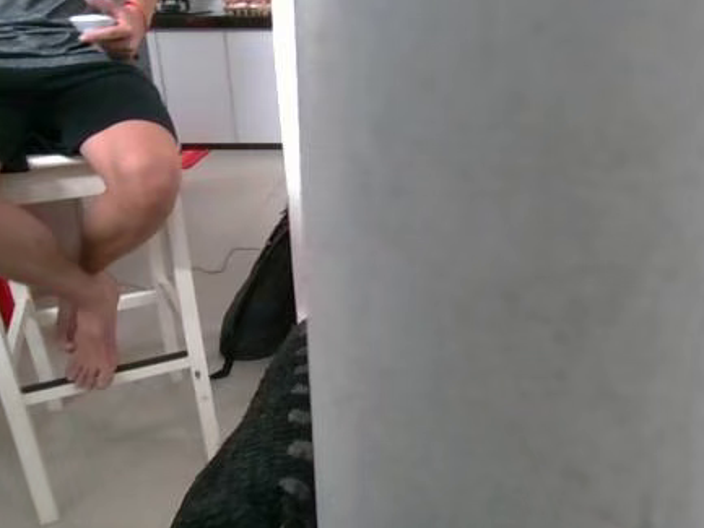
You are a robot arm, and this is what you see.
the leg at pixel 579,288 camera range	48 millimeters
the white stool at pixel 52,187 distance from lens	1117 millimeters
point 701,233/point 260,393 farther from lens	point 260,393
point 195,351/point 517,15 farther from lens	point 195,351
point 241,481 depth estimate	65 millimeters
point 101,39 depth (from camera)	1190 millimeters
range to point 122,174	1098 millimeters
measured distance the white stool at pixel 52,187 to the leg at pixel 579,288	1186 millimeters
